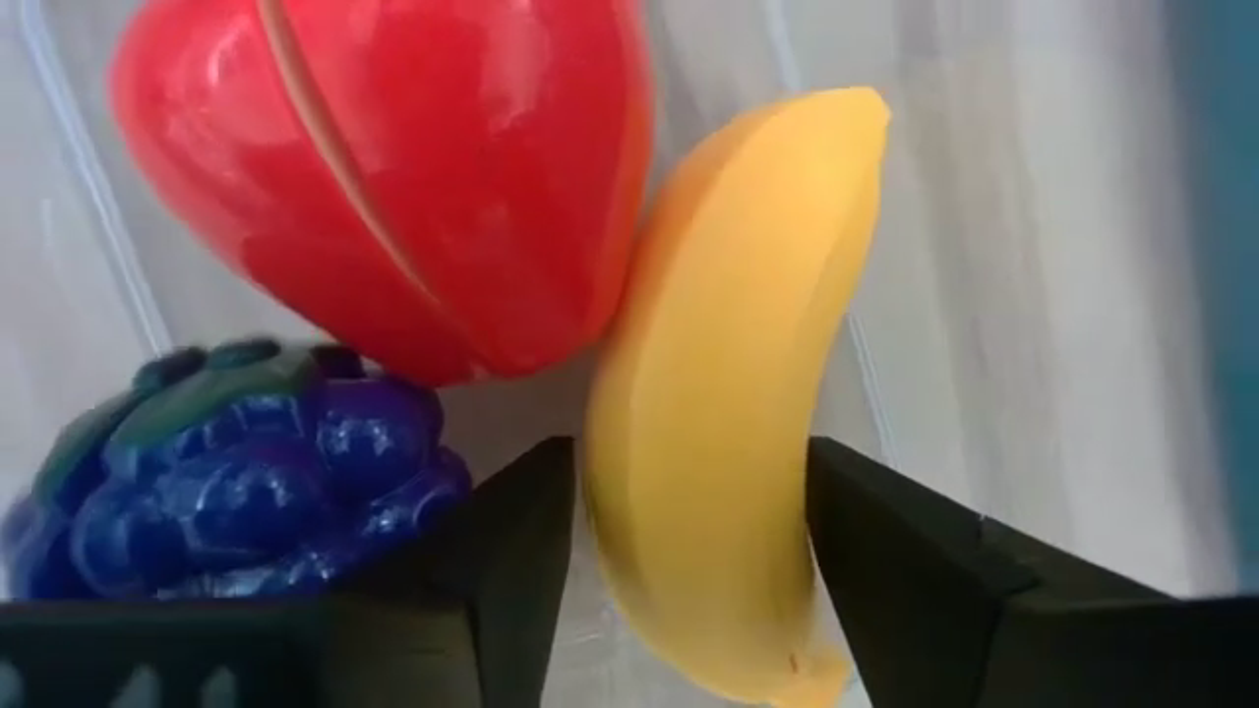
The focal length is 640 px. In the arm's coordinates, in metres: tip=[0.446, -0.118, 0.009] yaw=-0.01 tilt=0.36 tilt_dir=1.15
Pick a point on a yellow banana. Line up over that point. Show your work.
Yellow banana: at (707, 374)
Going straight down, the gripper lands at: (693, 470)
Offset right in the image: about -0.003 m
Offset up in the image: about 0.017 m
Image right, in the arm's axes = (cos(yaw), sin(yaw)) = (cos(-0.01), sin(-0.01)) = (1.000, -0.010)
Image up, in the arm's axes = (-sin(yaw), cos(yaw)) = (0.010, 1.000)
Move = offset right * image right + offset up * image up = -0.003 * (1.000, -0.010) + 0.017 * (0.010, 1.000) = (-0.003, 0.017) m
Goal = tip + move = (0.446, -0.118) + (-0.003, 0.017) = (0.443, -0.101) m
Length of the move = sqrt((-0.003)^2 + 0.017^2) = 0.017 m
Already lined up (within 0.02 m)? 0.017 < 0.02, so yes
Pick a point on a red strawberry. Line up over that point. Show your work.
Red strawberry: at (394, 168)
Going straight down, the gripper lands at: (693, 470)
Offset right in the image: about -0.039 m
Offset up in the image: about 0.039 m
Image right, in the arm's axes = (cos(yaw), sin(yaw)) = (cos(-0.01), sin(-0.01)) = (1.000, -0.010)
Image up, in the arm's axes = (-sin(yaw), cos(yaw)) = (0.010, 1.000)
Move = offset right * image right + offset up * image up = -0.039 * (1.000, -0.010) + 0.039 * (0.010, 1.000) = (-0.039, 0.039) m
Goal = tip + move = (0.446, -0.118) + (-0.039, 0.039) = (0.407, -0.079) m
Length of the move = sqrt((-0.039)^2 + 0.039^2) = 0.055 m
Already lined up (within 0.02 m)? 0.055 >= 0.02, so no
